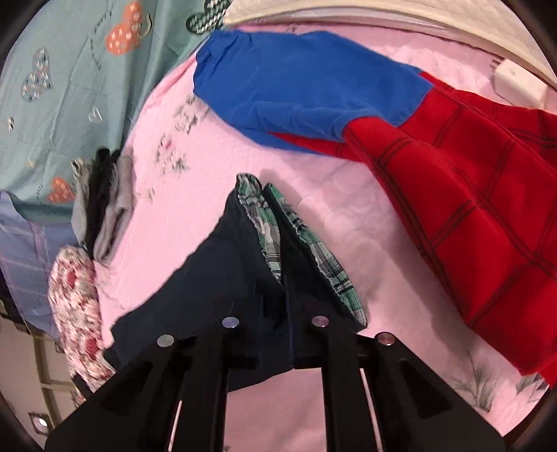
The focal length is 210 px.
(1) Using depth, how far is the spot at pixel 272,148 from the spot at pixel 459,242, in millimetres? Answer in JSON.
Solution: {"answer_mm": 184}
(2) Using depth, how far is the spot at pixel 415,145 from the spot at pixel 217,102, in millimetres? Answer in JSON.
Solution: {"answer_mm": 277}
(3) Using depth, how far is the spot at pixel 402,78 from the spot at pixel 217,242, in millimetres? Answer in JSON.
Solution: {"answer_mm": 241}
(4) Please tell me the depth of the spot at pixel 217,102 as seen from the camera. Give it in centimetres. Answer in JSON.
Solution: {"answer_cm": 26.9}
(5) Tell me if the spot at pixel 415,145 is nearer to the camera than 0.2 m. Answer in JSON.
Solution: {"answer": true}
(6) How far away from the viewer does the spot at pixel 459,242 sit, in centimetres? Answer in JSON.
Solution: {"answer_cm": 7.4}
